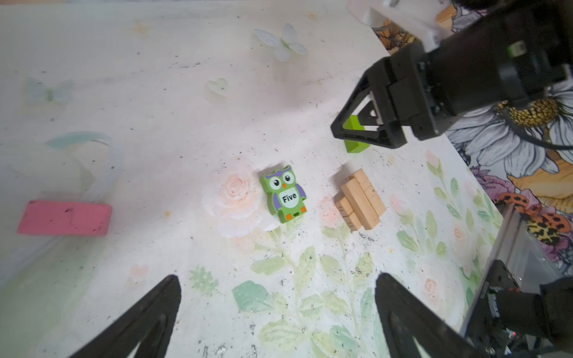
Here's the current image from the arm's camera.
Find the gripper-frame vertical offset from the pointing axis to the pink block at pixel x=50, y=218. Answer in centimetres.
down 3.3 centimeters
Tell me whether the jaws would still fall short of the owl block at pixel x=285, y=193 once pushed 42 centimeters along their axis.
no
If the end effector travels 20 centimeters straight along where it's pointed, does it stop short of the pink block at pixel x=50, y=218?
no
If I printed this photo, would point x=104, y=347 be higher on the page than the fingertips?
no
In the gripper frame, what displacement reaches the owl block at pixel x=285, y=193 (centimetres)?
right 1.1 centimeters; down 6.4 centimeters; forward 17.9 centimeters
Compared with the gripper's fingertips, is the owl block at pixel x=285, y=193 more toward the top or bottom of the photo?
top
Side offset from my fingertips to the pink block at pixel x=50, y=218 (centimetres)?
left 21.1 centimeters
